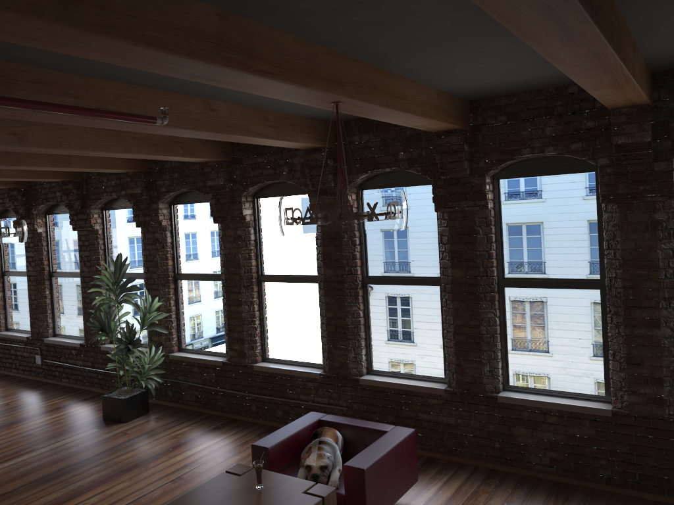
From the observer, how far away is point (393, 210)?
3370mm

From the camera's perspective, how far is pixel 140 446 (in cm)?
640

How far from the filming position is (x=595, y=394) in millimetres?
5043

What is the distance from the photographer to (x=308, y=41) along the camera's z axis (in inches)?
126

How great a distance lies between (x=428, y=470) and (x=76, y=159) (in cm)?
514

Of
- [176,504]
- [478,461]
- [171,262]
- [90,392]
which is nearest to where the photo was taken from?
[176,504]

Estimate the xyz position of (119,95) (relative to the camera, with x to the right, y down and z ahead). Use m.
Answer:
(-1.45, -0.87, 3.89)

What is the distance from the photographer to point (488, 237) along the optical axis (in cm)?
537

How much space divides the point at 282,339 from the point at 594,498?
360 cm

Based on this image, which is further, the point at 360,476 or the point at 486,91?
the point at 486,91

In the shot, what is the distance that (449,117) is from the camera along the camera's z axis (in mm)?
4887

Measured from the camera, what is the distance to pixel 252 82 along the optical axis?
296cm

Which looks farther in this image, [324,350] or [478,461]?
[324,350]

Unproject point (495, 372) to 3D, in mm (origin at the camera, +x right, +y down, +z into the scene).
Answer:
(1466, 1362, 5399)

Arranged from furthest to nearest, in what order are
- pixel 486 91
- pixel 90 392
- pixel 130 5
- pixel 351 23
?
pixel 90 392 > pixel 486 91 > pixel 351 23 > pixel 130 5

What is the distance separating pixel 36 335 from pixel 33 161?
4.23 meters

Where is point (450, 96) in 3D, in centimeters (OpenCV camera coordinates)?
(96, -109, 493)

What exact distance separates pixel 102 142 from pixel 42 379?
5.71 meters

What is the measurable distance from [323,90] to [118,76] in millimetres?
1405

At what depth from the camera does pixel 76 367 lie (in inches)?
350

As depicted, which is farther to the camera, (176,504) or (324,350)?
(324,350)

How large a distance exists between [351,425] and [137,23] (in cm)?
388

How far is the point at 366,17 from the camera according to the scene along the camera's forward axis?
286cm
